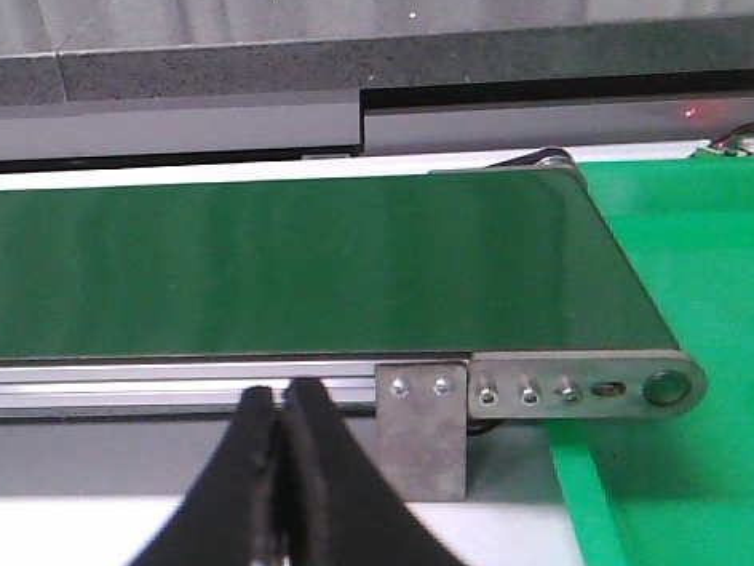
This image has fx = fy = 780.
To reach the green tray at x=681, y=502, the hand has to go right.
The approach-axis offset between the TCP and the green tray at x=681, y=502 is 15 centimetres.
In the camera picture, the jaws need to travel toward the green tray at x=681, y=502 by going down.
